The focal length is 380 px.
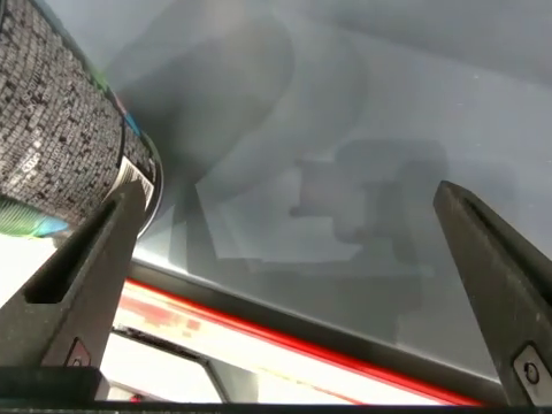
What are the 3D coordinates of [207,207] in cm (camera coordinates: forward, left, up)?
(16.9, 3.1, 0.0)

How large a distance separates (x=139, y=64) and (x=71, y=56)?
8.9cm

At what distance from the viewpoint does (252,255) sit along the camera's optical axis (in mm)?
165

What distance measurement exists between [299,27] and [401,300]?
0.458ft

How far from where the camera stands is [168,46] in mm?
185

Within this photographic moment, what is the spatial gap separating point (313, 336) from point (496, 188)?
109 mm

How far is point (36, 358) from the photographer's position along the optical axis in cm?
6.5

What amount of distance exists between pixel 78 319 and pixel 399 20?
19.7cm

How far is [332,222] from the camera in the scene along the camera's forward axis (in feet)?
0.556

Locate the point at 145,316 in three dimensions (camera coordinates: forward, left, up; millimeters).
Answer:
(170, 60, -50)

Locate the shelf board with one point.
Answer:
(351, 173)

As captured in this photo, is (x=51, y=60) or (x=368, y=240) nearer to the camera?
(x=51, y=60)

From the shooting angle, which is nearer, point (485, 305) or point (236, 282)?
point (485, 305)

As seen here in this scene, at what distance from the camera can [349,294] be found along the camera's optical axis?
161mm

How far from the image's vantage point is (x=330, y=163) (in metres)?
0.176

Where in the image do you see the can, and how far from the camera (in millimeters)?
[18, 128], 87 millimeters

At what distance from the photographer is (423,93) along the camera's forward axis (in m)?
0.187

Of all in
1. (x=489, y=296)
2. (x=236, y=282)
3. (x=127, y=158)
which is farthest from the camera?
(x=236, y=282)

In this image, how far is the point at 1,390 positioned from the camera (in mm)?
60
